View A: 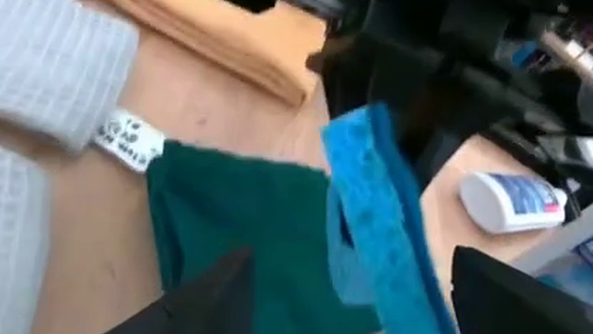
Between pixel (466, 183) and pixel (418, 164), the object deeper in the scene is pixel (466, 183).
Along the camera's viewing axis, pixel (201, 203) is twenty-four centimetres out.
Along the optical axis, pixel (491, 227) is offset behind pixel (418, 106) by twenty-three centimetres.
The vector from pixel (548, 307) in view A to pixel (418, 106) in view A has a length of twelve centimetres.
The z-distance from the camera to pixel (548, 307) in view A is seven centimetres.
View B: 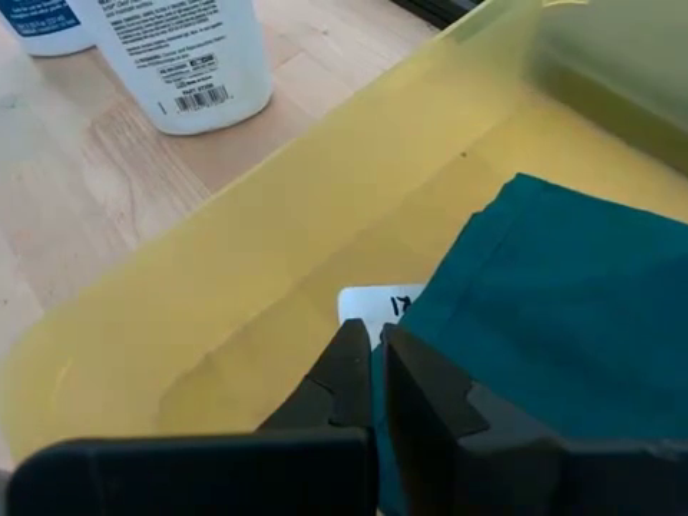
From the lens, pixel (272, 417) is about six centimetres away.
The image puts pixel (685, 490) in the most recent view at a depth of four centimetres.
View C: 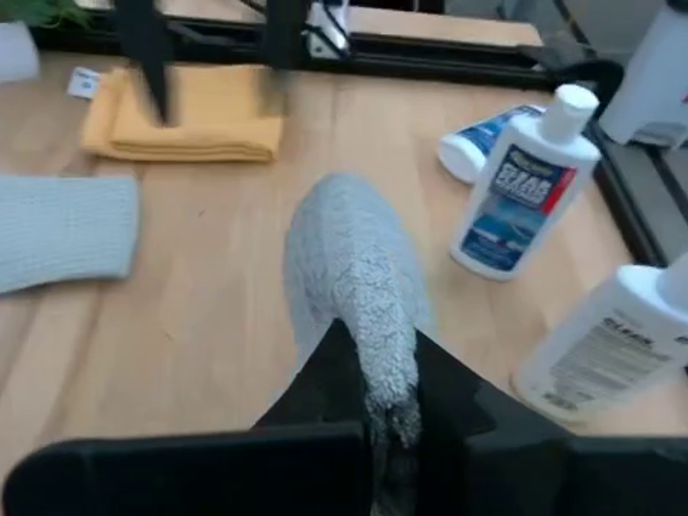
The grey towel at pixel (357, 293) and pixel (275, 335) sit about twenty-nine centimetres from each other.
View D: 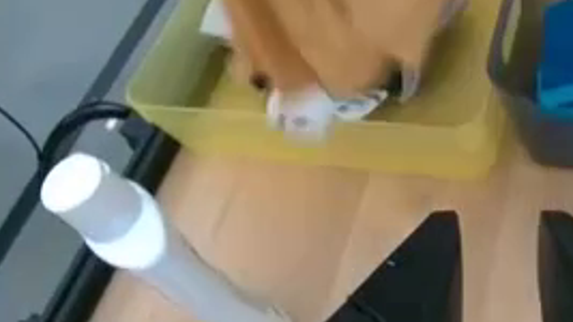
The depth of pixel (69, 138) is one hundred sixty-four centimetres.
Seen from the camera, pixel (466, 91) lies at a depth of forty-seven centimetres.
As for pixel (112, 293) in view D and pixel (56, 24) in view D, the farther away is pixel (56, 24) in view D.
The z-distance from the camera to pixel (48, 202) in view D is twenty-nine centimetres.
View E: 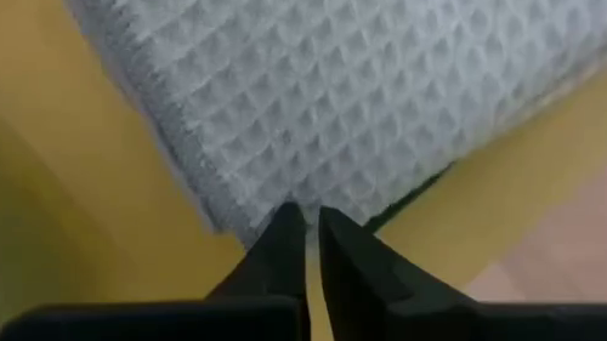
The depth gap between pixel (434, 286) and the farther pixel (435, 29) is five centimetres.
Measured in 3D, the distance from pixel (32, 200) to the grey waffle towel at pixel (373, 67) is fourteen centimetres.
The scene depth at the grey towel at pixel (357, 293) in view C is ten centimetres.
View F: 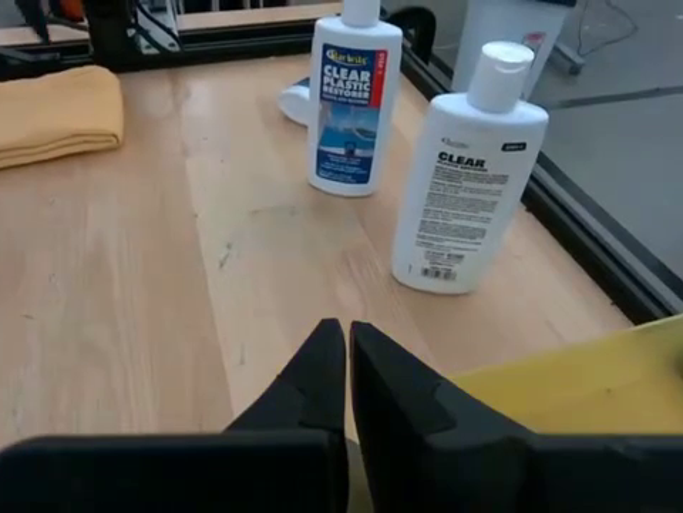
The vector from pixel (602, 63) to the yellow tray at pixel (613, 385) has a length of three hundred five centimetres.
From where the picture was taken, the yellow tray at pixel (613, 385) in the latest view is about thirty-one centimetres away.
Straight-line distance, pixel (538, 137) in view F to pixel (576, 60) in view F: two hundred ninety-five centimetres.
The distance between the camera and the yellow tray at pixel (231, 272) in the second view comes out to seventeen centimetres.
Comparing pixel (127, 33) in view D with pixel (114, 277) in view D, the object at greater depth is pixel (127, 33) in view D.
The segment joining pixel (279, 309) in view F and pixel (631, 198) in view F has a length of one hundred ninety-nine centimetres.
